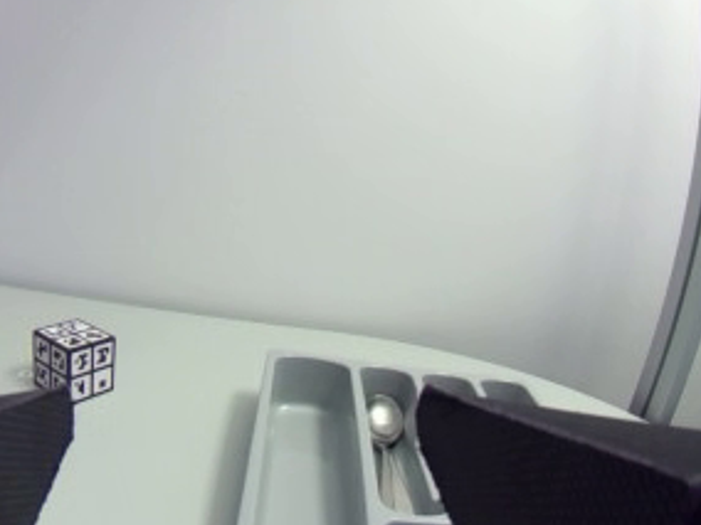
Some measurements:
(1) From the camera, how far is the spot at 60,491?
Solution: approximately 352 mm
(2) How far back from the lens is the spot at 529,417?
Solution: approximately 76 mm
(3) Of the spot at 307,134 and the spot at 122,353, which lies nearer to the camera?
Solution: the spot at 122,353
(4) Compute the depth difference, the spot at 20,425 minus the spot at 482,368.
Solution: approximately -700 mm
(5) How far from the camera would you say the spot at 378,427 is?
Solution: approximately 518 mm
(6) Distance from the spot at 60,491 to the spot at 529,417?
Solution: approximately 393 mm
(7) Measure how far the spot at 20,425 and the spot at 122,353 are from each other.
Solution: approximately 580 mm
